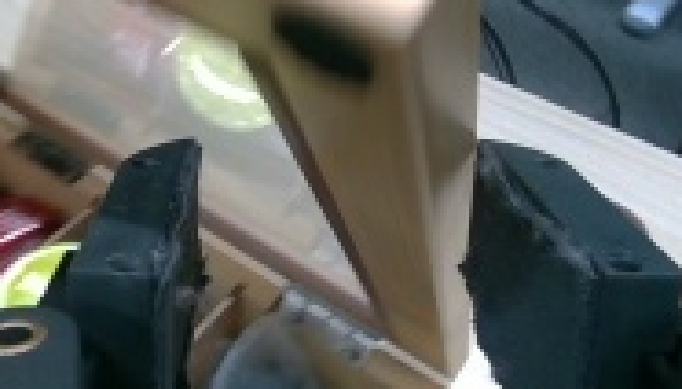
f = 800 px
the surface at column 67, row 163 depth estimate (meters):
0.32
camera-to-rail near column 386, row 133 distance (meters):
0.08
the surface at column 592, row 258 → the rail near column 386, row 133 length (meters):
0.02
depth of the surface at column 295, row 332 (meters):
0.28
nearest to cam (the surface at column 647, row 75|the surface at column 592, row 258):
surface at column 592, row 258
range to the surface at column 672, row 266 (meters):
0.07
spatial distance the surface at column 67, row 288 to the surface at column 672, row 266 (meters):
0.05
